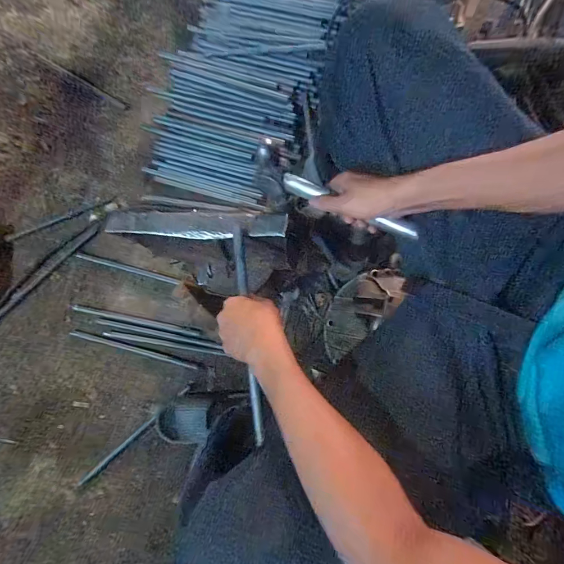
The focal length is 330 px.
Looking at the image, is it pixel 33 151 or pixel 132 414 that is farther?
pixel 33 151

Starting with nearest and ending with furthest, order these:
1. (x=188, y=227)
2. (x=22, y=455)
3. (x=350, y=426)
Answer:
(x=350, y=426)
(x=188, y=227)
(x=22, y=455)

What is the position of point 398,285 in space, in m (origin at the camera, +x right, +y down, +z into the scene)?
(0.255, 0.008, 0.721)

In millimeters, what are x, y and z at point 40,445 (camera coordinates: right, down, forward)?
(-582, 394, 792)

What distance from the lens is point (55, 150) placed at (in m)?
0.95

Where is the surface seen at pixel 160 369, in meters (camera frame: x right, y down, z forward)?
(-0.301, 0.217, 0.820)

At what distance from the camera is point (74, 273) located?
867 mm

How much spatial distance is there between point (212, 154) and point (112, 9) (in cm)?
65.6

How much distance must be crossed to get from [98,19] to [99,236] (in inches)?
29.31

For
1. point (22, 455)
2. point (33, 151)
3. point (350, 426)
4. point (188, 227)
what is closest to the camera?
point (350, 426)

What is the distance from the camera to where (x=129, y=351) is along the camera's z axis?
0.83 metres

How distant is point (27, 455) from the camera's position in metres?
0.79

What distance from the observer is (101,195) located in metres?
0.92

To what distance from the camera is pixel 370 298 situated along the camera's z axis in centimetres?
73.2

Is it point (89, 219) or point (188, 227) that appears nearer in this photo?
point (188, 227)

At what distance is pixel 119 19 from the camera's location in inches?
41.44

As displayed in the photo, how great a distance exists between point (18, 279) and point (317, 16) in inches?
41.79

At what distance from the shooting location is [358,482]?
0.933 ft

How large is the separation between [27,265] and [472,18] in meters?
1.42

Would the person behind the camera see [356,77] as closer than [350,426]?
No

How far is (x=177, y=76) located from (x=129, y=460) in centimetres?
100.3

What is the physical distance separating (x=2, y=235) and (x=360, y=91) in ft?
3.42

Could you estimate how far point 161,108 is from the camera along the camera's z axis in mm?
940
